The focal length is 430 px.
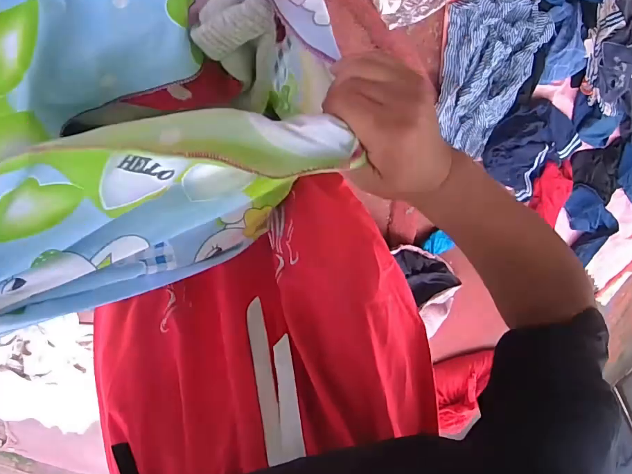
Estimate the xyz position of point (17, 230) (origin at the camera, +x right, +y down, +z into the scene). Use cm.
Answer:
(-31.5, -0.1, 37.3)

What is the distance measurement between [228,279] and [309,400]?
314 mm

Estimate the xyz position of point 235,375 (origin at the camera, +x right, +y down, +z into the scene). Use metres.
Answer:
(-0.115, 0.217, 0.632)

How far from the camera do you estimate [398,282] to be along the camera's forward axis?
2.209 feet

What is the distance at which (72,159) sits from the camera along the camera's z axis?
0.366 m

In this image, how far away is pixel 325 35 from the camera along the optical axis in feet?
1.149

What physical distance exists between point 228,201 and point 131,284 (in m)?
0.182

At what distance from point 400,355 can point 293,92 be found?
15.42 inches

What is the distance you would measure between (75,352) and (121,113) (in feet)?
3.587

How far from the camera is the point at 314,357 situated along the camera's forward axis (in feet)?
1.946

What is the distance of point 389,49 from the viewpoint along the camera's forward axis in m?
0.889

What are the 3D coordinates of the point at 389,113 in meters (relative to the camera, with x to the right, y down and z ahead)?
(0.052, -0.080, 0.275)

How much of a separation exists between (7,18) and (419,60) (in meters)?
0.863

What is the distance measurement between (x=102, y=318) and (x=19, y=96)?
0.561 meters

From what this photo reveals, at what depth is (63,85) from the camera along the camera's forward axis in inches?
15.01

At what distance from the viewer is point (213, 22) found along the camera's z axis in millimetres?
380

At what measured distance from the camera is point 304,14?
0.357 m

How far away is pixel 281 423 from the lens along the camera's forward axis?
0.564 meters
